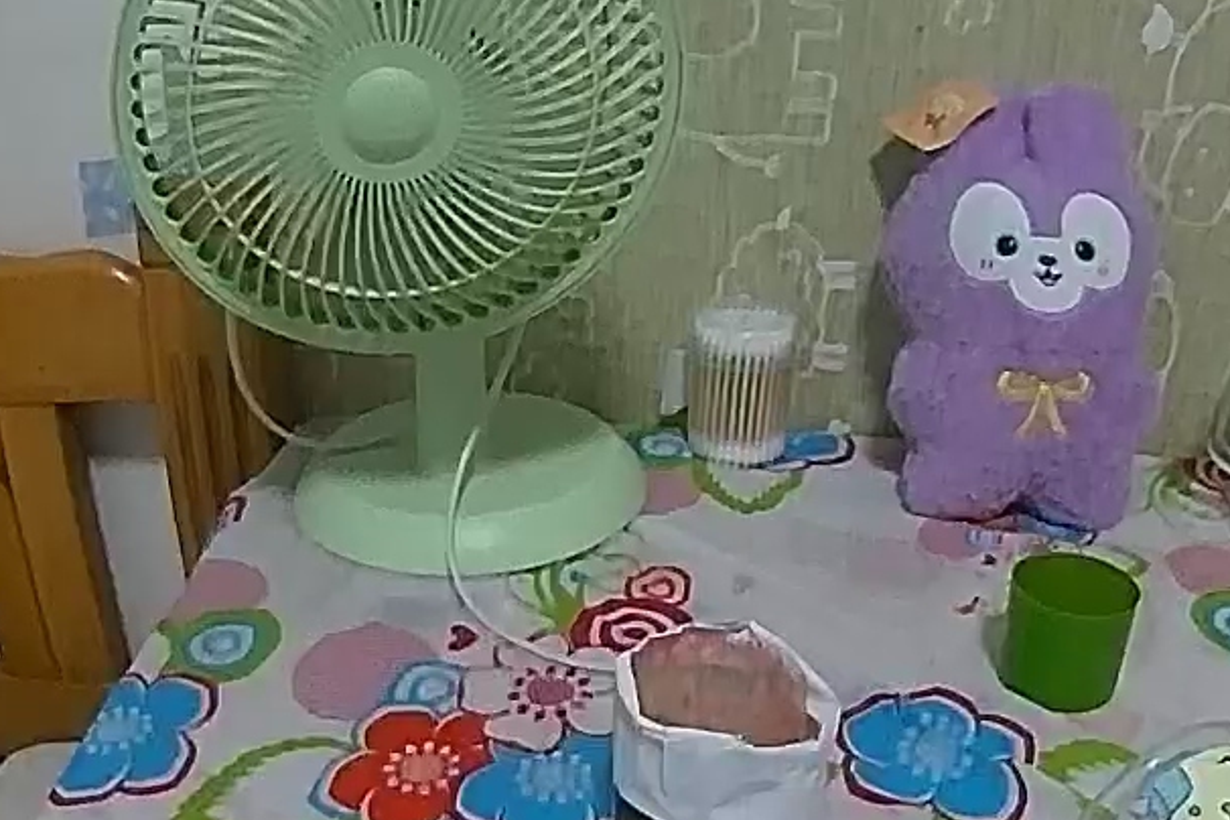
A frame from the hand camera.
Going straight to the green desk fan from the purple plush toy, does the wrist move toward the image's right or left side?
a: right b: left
b
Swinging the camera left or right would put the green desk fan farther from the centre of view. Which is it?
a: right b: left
a
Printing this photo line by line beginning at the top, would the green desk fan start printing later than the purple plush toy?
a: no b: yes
a
